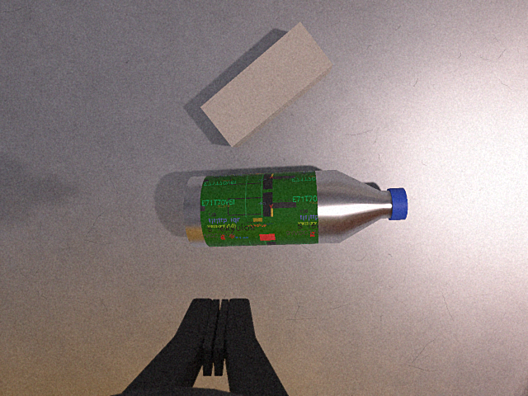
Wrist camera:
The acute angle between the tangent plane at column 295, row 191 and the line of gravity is 57°.
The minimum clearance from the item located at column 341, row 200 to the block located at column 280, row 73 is 2.6 cm.
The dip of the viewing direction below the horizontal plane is 81°.
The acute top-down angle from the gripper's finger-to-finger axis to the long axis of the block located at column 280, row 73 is 39°.
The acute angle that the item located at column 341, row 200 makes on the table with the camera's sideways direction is 3°.
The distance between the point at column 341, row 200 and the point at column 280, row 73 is 12.9 cm.
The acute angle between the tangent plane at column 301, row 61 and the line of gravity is 90°.
